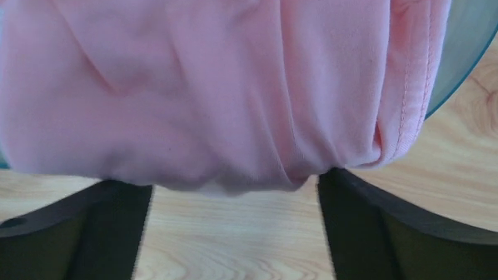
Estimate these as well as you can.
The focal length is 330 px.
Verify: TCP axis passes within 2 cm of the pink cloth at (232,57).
no
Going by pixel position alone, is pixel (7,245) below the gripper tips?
yes
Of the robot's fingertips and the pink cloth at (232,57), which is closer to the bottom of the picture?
the robot's fingertips
